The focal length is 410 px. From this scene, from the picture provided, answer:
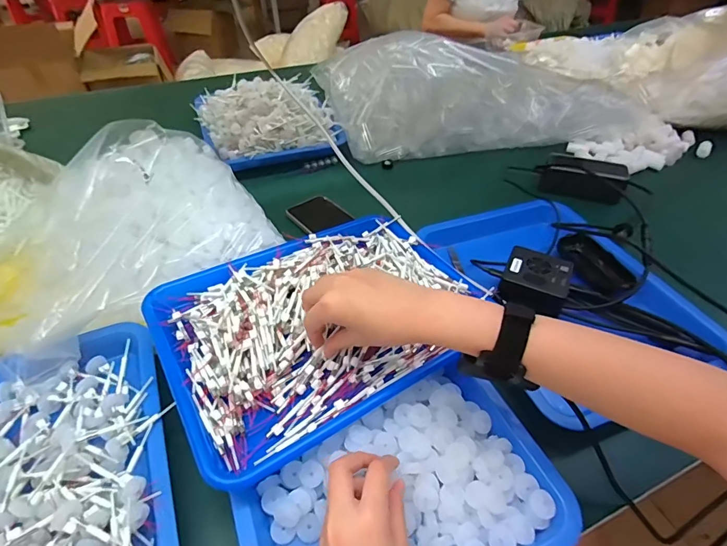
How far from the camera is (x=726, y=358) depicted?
1.449 feet

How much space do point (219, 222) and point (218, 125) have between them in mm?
355

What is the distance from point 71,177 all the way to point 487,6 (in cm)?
138.1

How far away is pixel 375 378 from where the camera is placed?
41.4 centimetres

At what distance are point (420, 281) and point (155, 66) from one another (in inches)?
88.57

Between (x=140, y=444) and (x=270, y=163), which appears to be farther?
(x=270, y=163)

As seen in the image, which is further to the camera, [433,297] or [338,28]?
[338,28]

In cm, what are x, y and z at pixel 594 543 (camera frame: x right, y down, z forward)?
(27.1, 31.7, 48.6)

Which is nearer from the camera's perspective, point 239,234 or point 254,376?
point 254,376

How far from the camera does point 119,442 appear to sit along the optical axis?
0.374 metres

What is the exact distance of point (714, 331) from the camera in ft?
1.587

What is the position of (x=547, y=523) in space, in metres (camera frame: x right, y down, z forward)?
(0.154, 0.210, 0.347)

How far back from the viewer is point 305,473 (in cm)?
36.3

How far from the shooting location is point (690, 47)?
0.896 metres

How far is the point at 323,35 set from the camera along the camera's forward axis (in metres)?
2.543

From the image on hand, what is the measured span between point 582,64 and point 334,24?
6.095 feet

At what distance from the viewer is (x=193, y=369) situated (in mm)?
394

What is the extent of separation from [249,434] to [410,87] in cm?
67.2

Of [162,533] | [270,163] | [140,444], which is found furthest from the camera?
[270,163]

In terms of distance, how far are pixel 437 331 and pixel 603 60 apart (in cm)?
113.5

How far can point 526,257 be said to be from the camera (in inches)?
20.98

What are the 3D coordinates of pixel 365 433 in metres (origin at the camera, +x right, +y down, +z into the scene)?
(0.002, 0.145, 0.375)

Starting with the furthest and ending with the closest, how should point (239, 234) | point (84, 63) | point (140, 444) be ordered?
point (84, 63) → point (239, 234) → point (140, 444)
